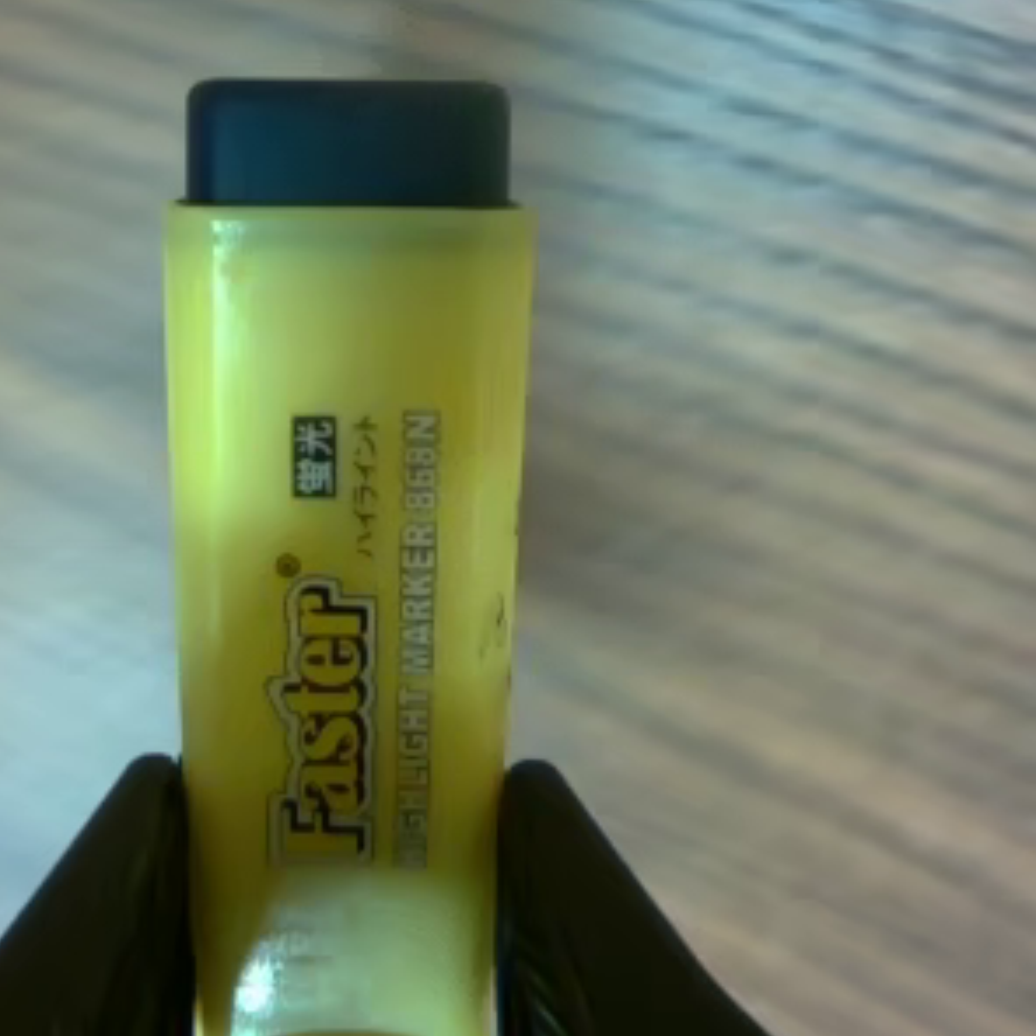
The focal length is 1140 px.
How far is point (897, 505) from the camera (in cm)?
14.9
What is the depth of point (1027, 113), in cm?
13.4
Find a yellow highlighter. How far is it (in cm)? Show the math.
Location: (351, 232)
Edges: (180, 560), (512, 560)
Span in pixels = 512 - 180 = 332 px
Real span ≈ 2.3 cm
Depth = focal length · real span / span in pixels = 1140 · 2.3 / 332 = 7.9 cm
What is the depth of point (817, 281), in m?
0.142
